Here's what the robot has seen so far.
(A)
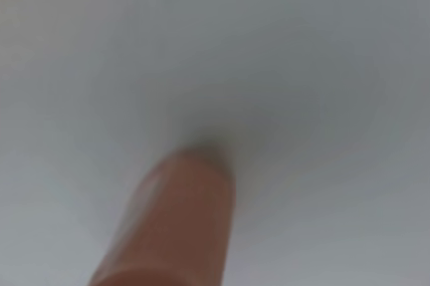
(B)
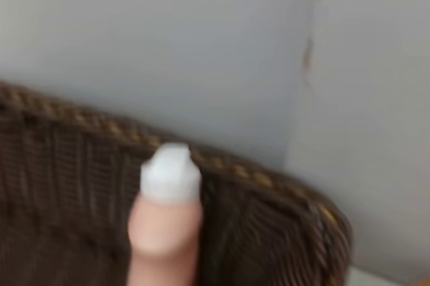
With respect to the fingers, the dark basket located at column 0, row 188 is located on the left.
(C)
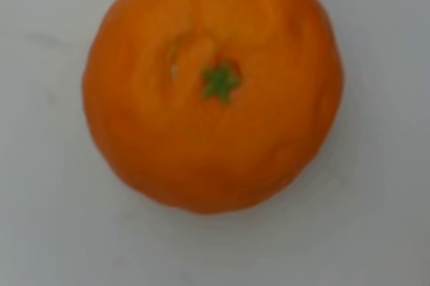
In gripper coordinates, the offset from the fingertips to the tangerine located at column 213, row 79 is one centimetre right, three centimetres up and five centimetres forward.
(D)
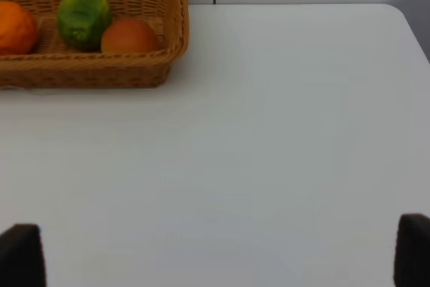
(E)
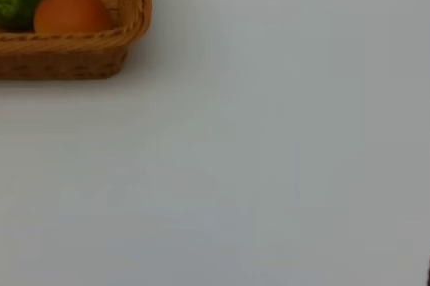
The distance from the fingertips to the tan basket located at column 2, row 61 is forty-four centimetres.
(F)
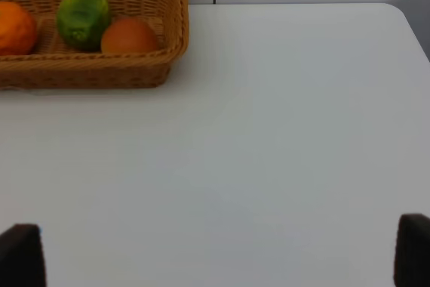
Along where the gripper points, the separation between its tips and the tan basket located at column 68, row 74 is forty-one centimetres.
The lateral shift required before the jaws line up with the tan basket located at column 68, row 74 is sixteen centimetres left.
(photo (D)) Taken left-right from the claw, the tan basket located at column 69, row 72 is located fifteen centimetres left.
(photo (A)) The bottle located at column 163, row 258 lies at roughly fifteen centimetres from the camera.
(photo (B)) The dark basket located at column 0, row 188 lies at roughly forty-seven centimetres from the camera.
